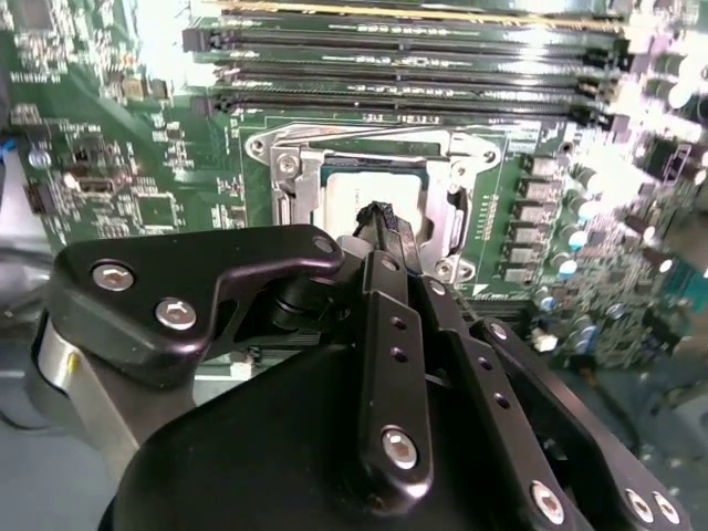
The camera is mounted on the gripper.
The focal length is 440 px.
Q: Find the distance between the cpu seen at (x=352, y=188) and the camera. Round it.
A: ~18 cm
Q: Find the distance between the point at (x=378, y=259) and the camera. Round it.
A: ~12 cm
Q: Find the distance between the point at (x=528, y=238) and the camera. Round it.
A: ~19 cm
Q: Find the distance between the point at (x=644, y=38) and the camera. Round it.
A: ~15 cm
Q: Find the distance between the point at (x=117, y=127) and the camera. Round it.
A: ~17 cm
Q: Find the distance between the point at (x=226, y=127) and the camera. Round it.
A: ~17 cm
